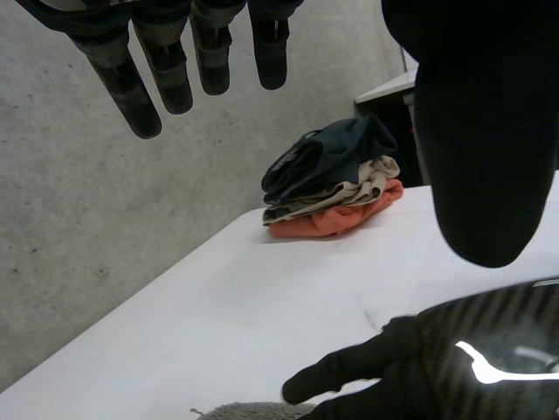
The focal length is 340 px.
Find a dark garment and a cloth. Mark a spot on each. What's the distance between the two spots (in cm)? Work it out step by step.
Dark garment: pixel (325, 159), depth ≈ 54.2 cm
Cloth: pixel (341, 219), depth ≈ 57.7 cm
Offset across the image ≈ 9.9 cm
Depth offset = 57.7 − 54.2 = 3.5 cm
Total distance = √(offset across the image² + depth offset²) = √(9.9² + 3.5²) = 10.5 cm
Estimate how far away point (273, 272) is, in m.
0.573
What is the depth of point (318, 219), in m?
0.603
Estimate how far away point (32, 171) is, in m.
0.571
